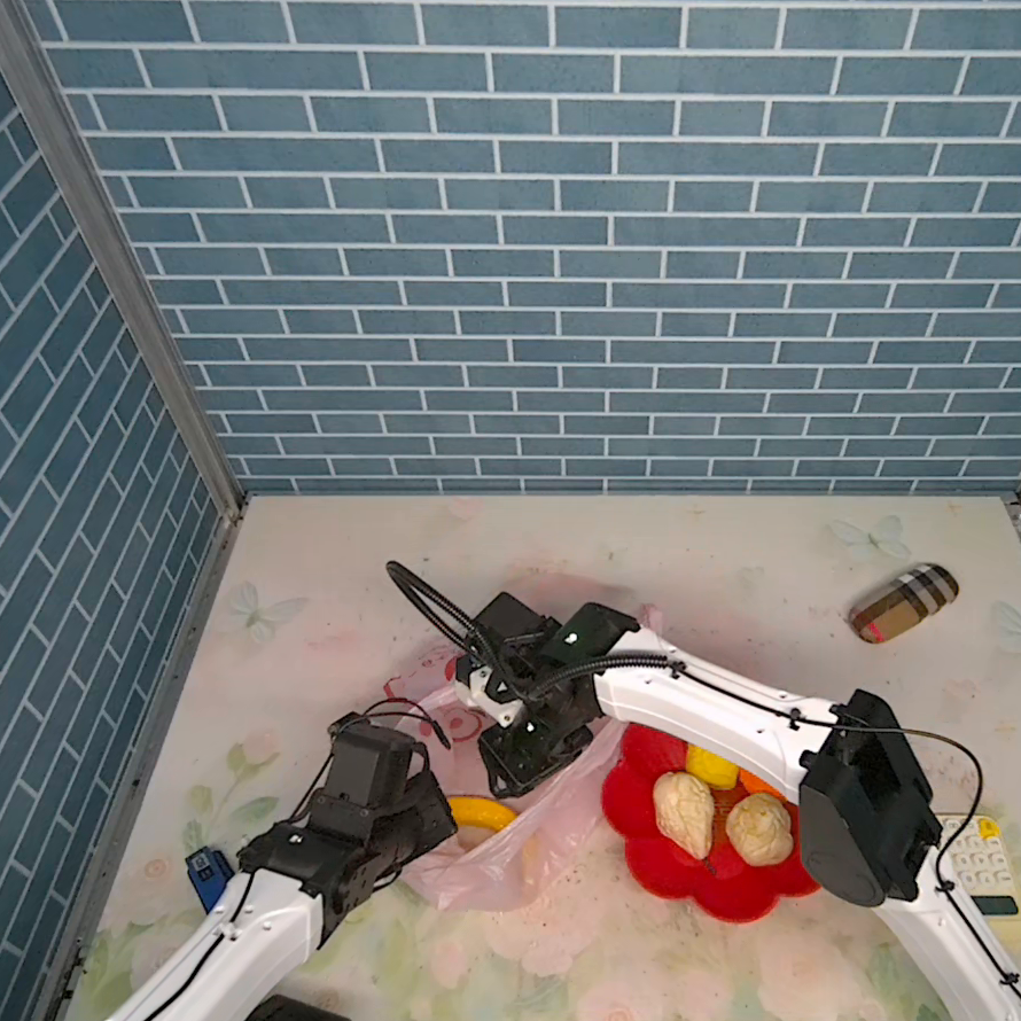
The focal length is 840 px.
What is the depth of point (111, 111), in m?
0.86
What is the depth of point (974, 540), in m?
1.21
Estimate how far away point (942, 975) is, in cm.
62.3
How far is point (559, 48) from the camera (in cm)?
81.0
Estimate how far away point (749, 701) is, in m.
0.60
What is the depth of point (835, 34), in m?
0.80
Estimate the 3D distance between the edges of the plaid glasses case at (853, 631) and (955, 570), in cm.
17.2
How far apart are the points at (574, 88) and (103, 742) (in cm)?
87.7
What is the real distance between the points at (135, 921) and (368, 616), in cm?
41.8
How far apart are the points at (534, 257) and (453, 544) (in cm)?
40.6
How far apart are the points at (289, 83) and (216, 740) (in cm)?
71.2
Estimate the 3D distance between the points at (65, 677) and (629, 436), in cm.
73.6
